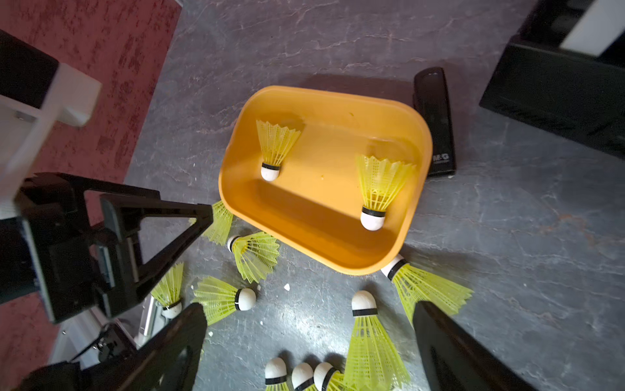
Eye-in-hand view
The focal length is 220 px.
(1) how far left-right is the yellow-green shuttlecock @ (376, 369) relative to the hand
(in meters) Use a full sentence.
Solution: The left/right gap between the gripper fingers and the yellow-green shuttlecock @ (376, 369) measures 0.060 m right.
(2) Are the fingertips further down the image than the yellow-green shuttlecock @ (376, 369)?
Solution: No.
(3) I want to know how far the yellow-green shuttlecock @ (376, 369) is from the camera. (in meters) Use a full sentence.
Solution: Judging by eye, the yellow-green shuttlecock @ (376, 369) is 0.198 m from the camera.
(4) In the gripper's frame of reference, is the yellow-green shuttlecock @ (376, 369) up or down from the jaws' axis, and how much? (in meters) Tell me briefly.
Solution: Move the gripper 0.135 m down.
